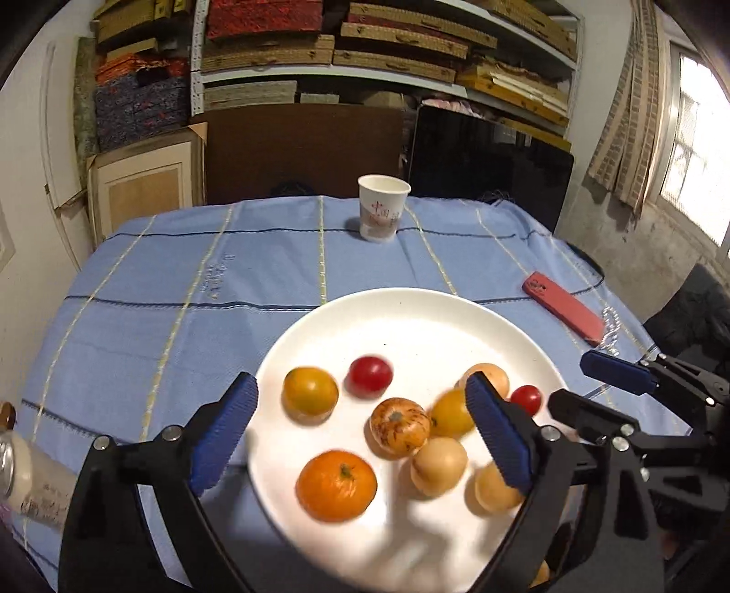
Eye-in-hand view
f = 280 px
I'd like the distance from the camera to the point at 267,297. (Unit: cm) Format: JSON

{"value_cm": 28.9}

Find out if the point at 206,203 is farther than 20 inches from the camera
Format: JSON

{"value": true}

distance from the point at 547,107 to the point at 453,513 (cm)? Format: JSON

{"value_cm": 166.2}

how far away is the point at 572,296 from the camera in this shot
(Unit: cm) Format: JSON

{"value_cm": 34.6}

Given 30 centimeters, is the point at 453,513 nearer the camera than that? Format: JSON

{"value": true}

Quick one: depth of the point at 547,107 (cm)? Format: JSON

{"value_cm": 94.5}

